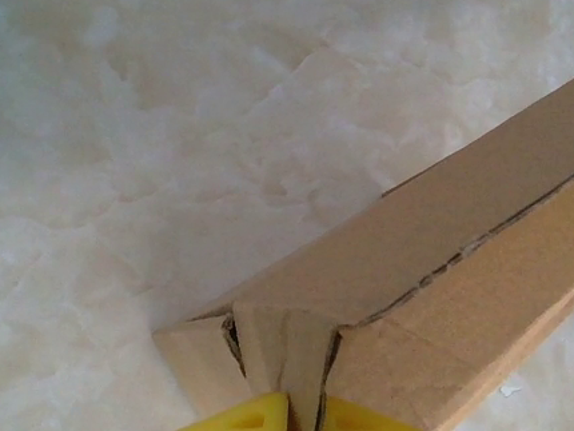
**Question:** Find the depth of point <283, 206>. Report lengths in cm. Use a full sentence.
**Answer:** Point <283, 206> appears at a camera distance of 28.8 cm.

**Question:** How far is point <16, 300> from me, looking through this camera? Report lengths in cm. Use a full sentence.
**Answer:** The z-distance from the camera to point <16, 300> is 23.4 cm.

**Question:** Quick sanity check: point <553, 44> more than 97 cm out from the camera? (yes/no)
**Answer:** No.

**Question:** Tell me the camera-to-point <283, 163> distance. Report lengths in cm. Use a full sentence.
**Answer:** In this image, the depth of point <283, 163> is roughly 29.3 cm.

